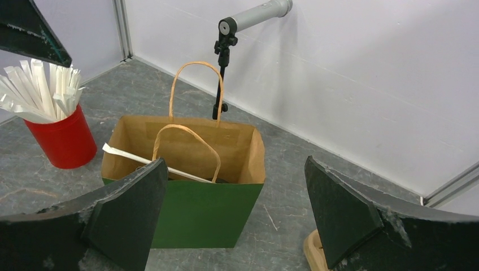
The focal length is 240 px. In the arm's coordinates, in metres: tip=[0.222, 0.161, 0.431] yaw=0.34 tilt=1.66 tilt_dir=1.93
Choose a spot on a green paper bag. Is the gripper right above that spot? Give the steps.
Green paper bag: pixel (207, 208)
Where the gripper would land: below the image
Offset right in the image ≈ -0.010 m
Offset up in the image ≈ 0.091 m
Image right, in the arm's axes = (cos(yaw), sin(yaw)) = (cos(0.34), sin(0.34)) = (0.943, 0.333)
Image up, in the arm's axes = (-sin(yaw), cos(yaw)) = (-0.333, 0.943)
Move = offset right × image right + offset up × image up = -0.010 × (0.943, 0.333) + 0.091 × (-0.333, 0.943) = (-0.040, 0.082) m
New position = tip + move = (0.222, 0.161) + (-0.040, 0.082) = (0.182, 0.243) m
Length of the move = √((-0.040)² + 0.082²) = 0.091 m
Lined up (within 0.02 m)? 0.091 ≥ 0.02, so no
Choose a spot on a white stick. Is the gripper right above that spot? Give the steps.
White stick: pixel (112, 151)
Where the gripper would land: below the image
Offset right in the image ≈ -0.145 m
Offset up in the image ≈ 0.119 m
Image right, in the arm's axes = (cos(yaw), sin(yaw)) = (cos(0.34), sin(0.34)) = (0.943, 0.333)
Image up, in the arm's axes = (-sin(yaw), cos(yaw)) = (-0.333, 0.943)
Move = offset right × image right + offset up × image up = -0.145 × (0.943, 0.333) + 0.119 × (-0.333, 0.943) = (-0.176, 0.064) m
New position = tip + move = (0.222, 0.161) + (-0.176, 0.064) = (0.046, 0.225) m
Length of the move = √((-0.176)² + 0.064²) = 0.187 m
Lined up (within 0.02 m)? 0.187 ≥ 0.02, so no
